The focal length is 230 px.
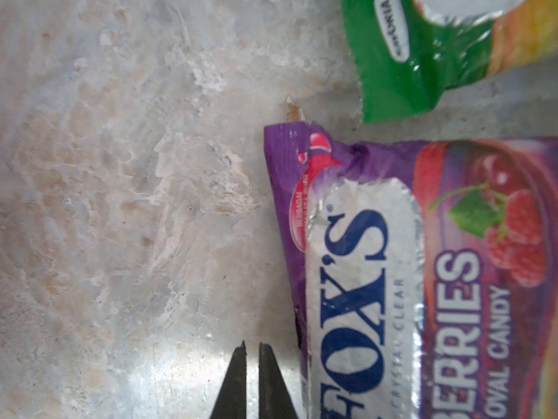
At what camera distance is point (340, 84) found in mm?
107

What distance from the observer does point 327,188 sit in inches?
2.90

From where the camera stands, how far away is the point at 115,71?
10.4cm

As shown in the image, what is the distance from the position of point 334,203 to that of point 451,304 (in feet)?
0.125

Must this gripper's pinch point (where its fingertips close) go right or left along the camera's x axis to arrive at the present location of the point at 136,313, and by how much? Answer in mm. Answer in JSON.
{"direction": "left", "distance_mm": 58}

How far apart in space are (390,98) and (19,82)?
166mm

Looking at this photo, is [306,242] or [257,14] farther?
[257,14]

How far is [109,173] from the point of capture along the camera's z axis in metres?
0.105

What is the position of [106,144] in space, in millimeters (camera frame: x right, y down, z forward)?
(-82, -29, 105)

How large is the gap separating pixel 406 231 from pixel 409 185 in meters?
0.012

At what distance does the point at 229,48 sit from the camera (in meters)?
0.105

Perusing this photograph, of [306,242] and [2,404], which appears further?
[2,404]

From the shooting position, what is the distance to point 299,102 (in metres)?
0.106

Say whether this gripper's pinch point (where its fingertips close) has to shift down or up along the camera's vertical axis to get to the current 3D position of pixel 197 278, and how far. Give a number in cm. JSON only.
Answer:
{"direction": "up", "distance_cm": 2.6}

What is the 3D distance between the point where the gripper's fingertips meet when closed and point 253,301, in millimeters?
23

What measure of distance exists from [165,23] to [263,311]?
5.10 inches

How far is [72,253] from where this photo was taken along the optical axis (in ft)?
0.343

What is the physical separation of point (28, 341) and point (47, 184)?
7.8cm

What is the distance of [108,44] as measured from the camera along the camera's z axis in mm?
104

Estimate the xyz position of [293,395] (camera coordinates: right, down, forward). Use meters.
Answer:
(0.006, 0.082, 0.106)

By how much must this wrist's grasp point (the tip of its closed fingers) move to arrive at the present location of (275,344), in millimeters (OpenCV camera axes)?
(10, 2, 16)

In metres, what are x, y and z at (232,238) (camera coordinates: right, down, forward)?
(-0.022, 0.013, 0.106)

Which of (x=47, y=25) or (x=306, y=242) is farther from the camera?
(x=47, y=25)

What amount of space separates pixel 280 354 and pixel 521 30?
0.135 metres

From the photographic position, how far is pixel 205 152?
0.346 feet
